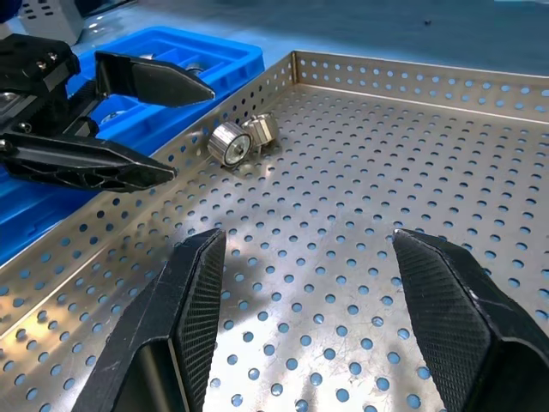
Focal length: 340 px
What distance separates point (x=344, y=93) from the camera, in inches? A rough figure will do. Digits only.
15
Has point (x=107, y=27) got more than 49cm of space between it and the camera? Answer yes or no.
yes
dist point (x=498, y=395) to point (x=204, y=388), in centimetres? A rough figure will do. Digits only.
6
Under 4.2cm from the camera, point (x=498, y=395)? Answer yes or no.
no
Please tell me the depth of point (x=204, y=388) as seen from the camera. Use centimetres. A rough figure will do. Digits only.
7
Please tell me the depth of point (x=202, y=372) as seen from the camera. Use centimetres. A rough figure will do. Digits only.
7
